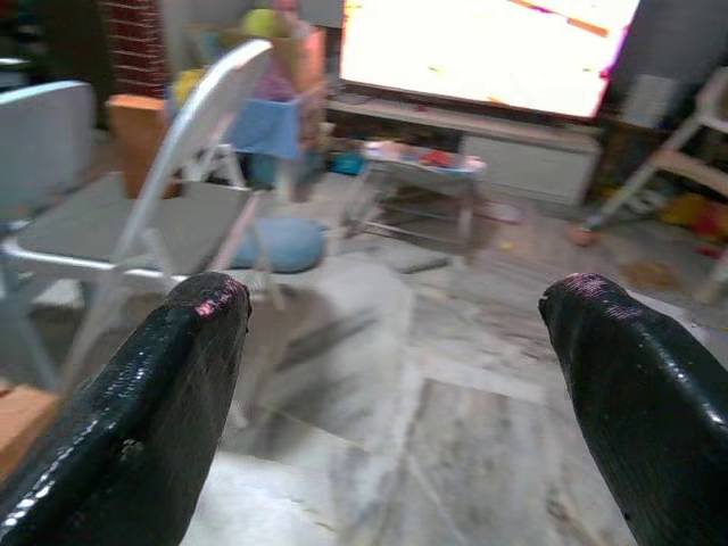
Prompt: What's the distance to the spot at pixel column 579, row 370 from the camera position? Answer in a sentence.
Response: The spot at pixel column 579, row 370 sits 88 millimetres from the camera.

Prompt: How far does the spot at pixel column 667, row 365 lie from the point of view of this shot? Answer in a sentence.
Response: Along the camera's viewing axis, the spot at pixel column 667, row 365 is 64 millimetres out.

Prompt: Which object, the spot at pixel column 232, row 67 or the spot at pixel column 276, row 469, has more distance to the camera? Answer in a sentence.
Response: For the spot at pixel column 232, row 67 versus the spot at pixel column 276, row 469, the deeper object is the spot at pixel column 276, row 469.

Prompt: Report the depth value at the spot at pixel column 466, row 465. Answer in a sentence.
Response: The distance from the camera to the spot at pixel column 466, row 465 is 1004 millimetres.

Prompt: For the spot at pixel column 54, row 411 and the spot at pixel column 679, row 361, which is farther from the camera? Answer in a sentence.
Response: Measured from the camera, the farther of the spot at pixel column 54, row 411 and the spot at pixel column 679, row 361 is the spot at pixel column 54, row 411.

